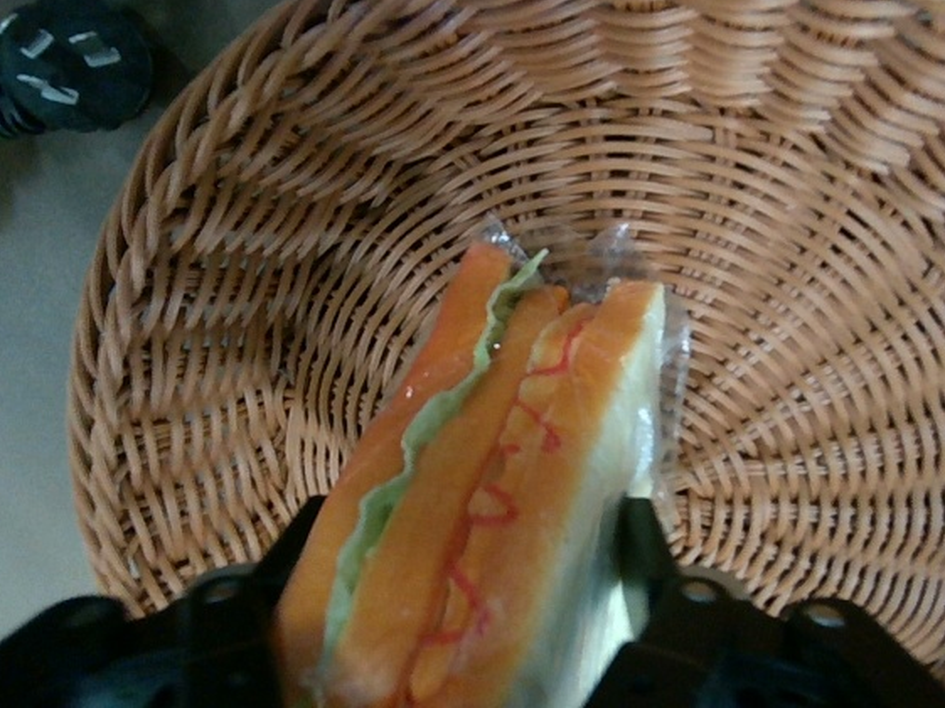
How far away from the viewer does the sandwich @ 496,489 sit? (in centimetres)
about 12.2 centimetres
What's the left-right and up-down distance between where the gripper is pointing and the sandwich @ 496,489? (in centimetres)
right 0.5 centimetres, then up 2.6 centimetres
